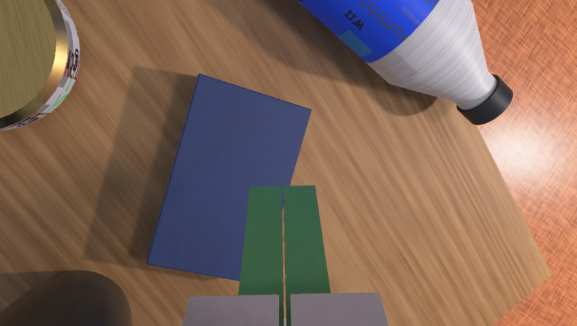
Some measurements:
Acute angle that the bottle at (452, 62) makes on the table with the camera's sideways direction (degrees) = 38°
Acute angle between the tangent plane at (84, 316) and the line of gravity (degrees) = 2°
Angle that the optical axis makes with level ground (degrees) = 73°
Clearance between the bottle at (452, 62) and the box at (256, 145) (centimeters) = 4 cm
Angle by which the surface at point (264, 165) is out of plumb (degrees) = 90°
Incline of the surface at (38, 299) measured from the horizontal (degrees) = 86°
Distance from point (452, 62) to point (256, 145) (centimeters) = 12 cm
